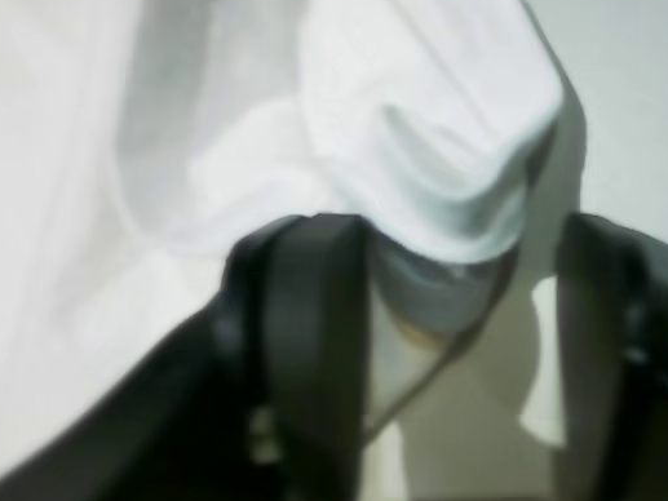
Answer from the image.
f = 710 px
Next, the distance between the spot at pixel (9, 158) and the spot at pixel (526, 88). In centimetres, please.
12.9
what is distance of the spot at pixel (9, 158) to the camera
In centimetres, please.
18.9
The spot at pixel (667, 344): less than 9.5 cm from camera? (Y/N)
Y
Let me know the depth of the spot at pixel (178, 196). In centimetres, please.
14.3
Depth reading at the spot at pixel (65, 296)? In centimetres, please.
15.6
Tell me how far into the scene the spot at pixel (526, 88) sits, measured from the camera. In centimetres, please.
11.1
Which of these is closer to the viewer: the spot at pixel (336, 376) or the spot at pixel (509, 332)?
spot at pixel (336, 376)
